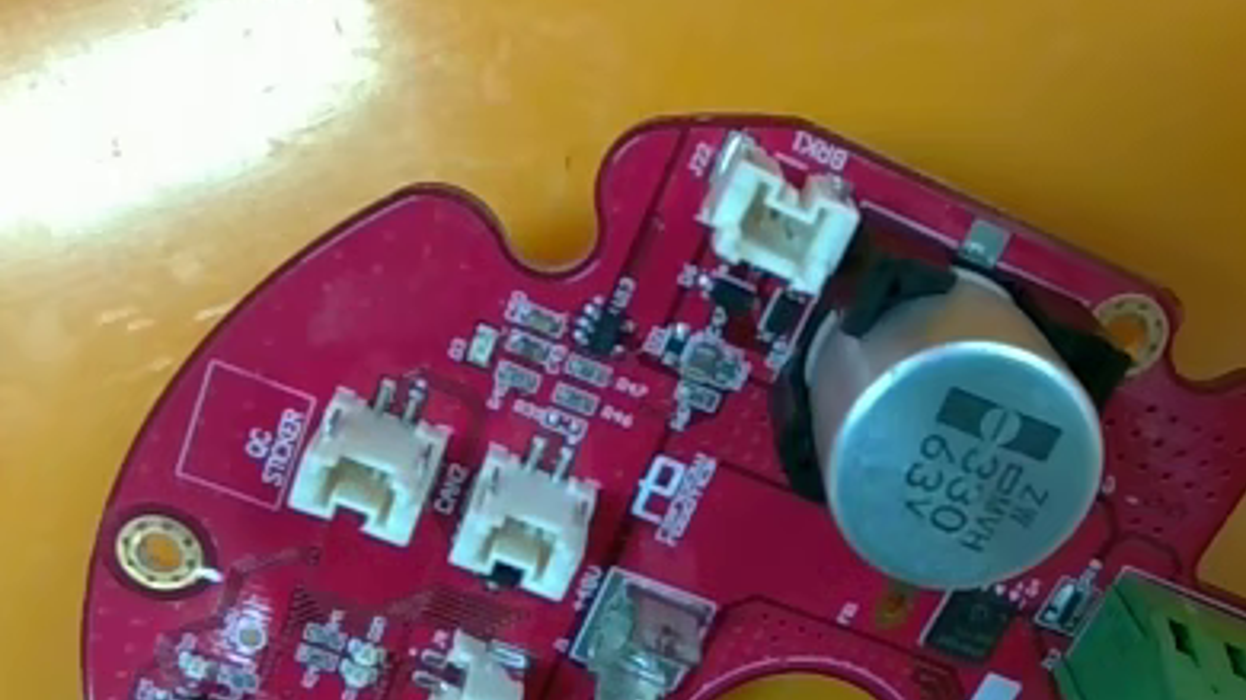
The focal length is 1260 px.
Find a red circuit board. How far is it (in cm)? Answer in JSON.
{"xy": [678, 487], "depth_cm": 9.5}
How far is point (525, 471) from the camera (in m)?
0.09
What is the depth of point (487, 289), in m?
0.09
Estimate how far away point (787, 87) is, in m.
0.10
